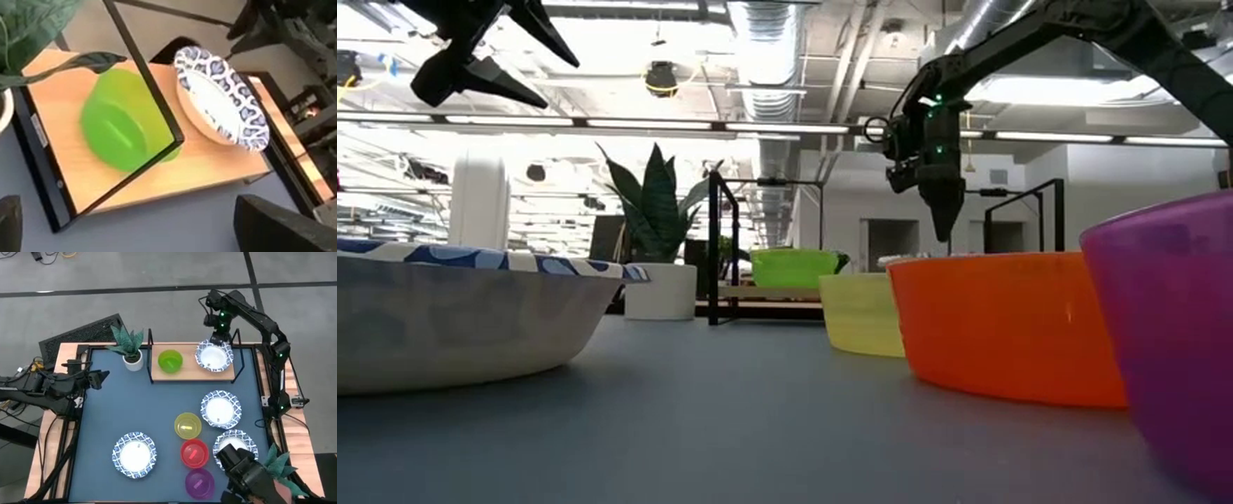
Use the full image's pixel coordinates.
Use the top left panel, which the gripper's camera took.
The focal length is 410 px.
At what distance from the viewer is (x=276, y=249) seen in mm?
91

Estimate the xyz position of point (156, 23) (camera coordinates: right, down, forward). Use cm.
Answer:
(-11.0, -82.4, 334.5)

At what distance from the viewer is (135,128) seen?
14.73 inches

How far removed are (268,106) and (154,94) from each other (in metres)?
0.772

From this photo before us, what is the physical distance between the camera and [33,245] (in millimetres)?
369

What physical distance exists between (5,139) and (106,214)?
14.2cm

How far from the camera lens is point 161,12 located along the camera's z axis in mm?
3539

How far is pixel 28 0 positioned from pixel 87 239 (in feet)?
0.822

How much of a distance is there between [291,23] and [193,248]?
0.318 meters

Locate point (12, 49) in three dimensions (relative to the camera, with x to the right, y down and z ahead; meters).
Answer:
(-0.112, -0.056, 0.283)

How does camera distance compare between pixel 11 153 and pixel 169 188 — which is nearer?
pixel 11 153

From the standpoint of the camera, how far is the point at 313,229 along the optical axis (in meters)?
0.087

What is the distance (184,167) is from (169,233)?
89 mm

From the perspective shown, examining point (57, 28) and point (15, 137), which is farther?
point (15, 137)

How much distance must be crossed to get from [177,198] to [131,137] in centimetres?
21.6

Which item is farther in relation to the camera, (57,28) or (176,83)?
(176,83)

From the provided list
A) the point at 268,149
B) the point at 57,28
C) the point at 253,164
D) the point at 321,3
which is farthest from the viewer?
the point at 268,149

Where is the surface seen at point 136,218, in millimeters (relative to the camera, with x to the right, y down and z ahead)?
(-40, 113, 491)

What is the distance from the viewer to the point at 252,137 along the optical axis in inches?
27.44

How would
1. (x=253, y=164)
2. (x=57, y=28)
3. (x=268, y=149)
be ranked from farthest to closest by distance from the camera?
(x=268, y=149) > (x=253, y=164) > (x=57, y=28)

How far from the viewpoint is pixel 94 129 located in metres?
0.422

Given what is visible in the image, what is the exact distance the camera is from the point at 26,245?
0.363 metres

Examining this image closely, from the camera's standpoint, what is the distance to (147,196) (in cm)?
46.1
